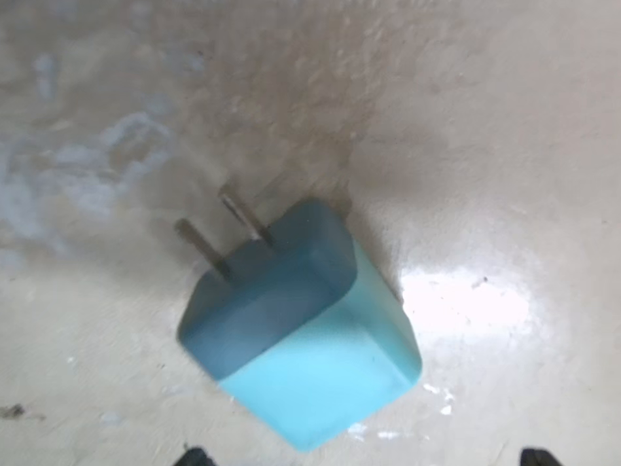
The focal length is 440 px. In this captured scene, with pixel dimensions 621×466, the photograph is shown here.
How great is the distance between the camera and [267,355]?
0.090 meters

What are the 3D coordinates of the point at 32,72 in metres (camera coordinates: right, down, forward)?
(-0.057, -0.031, 0.100)

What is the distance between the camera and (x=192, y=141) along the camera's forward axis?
0.104 metres

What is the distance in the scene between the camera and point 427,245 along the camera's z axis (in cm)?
11.3

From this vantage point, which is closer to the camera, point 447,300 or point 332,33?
point 332,33

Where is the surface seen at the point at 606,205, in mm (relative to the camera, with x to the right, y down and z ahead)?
(79, -7, 107)

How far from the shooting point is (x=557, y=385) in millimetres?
131

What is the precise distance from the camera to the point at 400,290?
118 millimetres

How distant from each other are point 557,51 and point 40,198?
123mm

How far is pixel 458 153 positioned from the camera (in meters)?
0.103

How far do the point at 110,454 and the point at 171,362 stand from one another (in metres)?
0.039

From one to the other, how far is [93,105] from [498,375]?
0.127 m

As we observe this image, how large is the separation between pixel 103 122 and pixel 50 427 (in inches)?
3.46

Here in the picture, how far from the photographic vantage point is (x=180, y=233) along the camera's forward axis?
113 mm

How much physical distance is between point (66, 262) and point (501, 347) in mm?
119

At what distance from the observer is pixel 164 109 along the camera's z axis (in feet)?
0.333

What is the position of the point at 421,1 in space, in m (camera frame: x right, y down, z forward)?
(0.024, -0.046, 0.090)

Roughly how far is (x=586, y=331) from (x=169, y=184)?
12.2 cm

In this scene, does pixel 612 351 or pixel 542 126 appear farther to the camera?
pixel 612 351

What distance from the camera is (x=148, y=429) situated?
0.456 feet
